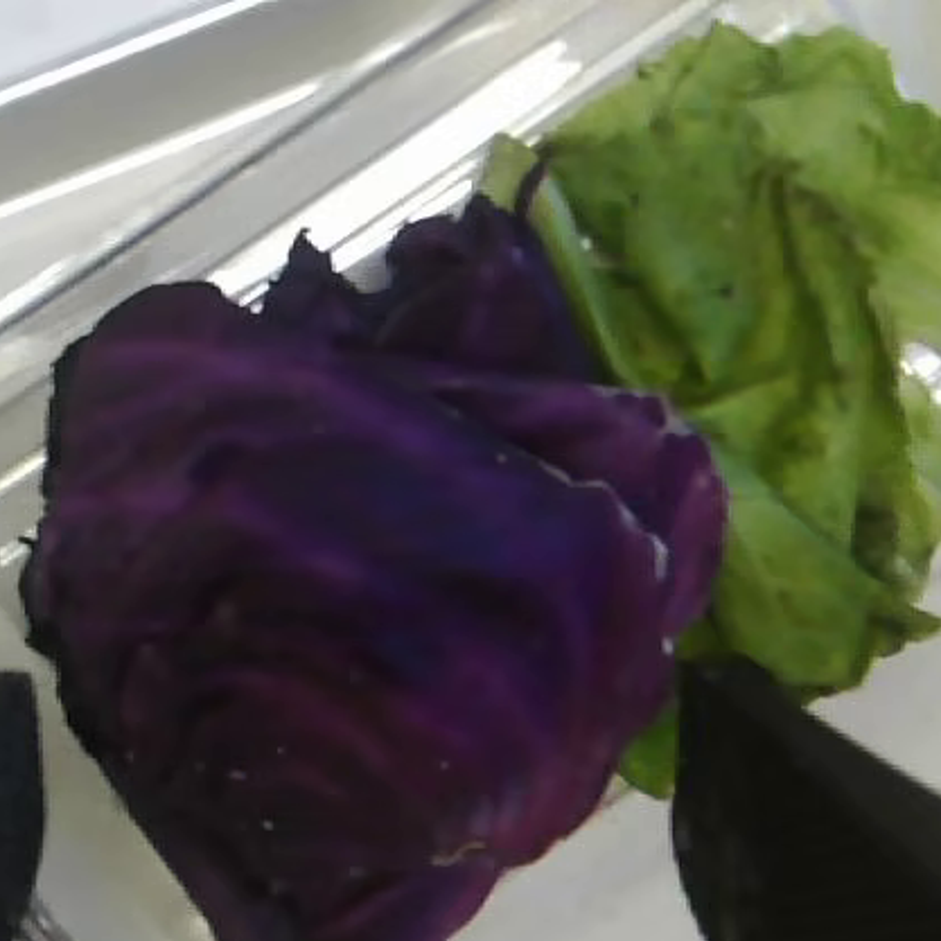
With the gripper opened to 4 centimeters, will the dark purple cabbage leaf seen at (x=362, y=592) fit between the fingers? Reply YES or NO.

NO

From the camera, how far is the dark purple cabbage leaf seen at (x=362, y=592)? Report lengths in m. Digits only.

0.150

